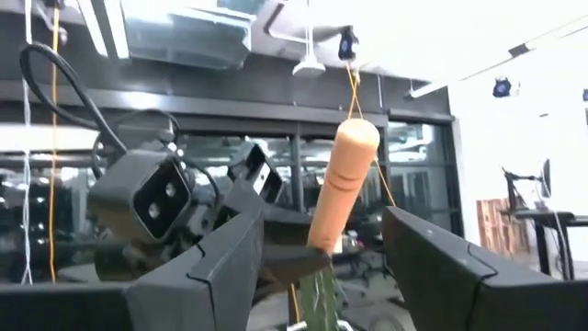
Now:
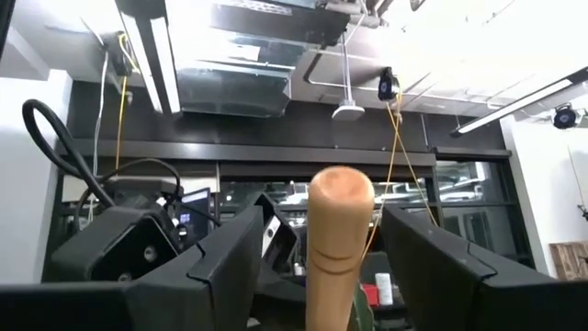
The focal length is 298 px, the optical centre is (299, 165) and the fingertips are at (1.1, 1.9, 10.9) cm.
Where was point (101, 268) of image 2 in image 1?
[138, 200]
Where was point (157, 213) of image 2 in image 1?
[175, 156]
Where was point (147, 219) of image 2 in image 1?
[169, 161]
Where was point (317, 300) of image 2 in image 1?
[325, 213]
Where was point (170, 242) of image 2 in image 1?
[185, 182]
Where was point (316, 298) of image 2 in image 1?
[325, 212]
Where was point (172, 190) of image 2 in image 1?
[171, 138]
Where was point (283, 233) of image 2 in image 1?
[271, 178]
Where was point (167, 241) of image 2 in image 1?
[183, 181]
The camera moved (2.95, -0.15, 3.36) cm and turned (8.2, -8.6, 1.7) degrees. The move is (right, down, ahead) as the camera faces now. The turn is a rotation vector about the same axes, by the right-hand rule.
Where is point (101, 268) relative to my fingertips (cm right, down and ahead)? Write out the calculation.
In image 1: (138, 200)
Lens distortion: small
Corrected for the turn = (138, 200) rotated by (-8.2, 8.6, -1.7) degrees = (190, 245)
Disparity in x = 190 - 101 = 89 px
Pixels from centre = 190 - 299 = -109 px
Depth = (focal length * move right - pixels from centre * move ahead) / disparity = (298 * 2.95 - (-109) * 3.36) / 89 = (879.1 - (-366.24)) / 89 = 1245.34 / 89 = 14.0 cm
Right of the camera: about -9.5 cm
Down from the camera: about 4.9 cm
From the fingertips = (right, down, depth) - fingertips = (-9.5, 4.9, 14.0) - (1.1, 1.9, 10.9) = (-10.6, 3.0, 3.1) cm
Would the fingertips close on that exact spot? no
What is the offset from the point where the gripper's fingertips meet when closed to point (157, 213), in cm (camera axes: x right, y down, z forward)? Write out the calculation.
In image 1: (175, 156)
Lens distortion: small
Corrected for the turn = (175, 156) rotated by (-8.2, 8.6, -1.7) degrees = (225, 201)
Disparity in x = 225 - 157 = 68 px
Pixels from centre = 225 - 299 = -74 px
Depth = (focal length * move right - pixels from centre * move ahead) / disparity = (298 * 2.95 - (-74) * 3.36) / 68 = (879.1 - (-248.64)) / 68 = 1127.74 / 68 = 16.6 cm
Right of the camera = (x - centre x) * depth / focal length = (157 - 299) * 16.6 / 298 = -7.9 cm
Down from the camera = (y - centre y) * depth / focal length = (213 - 165) * 16.6 / 298 = 2.7 cm
From the fingertips = (right, down, depth) - fingertips = (-7.9, 2.7, 16.6) - (1.1, 1.9, 10.9) = (-9.0, 0.8, 5.7) cm
Would the fingertips close on that exact spot? no
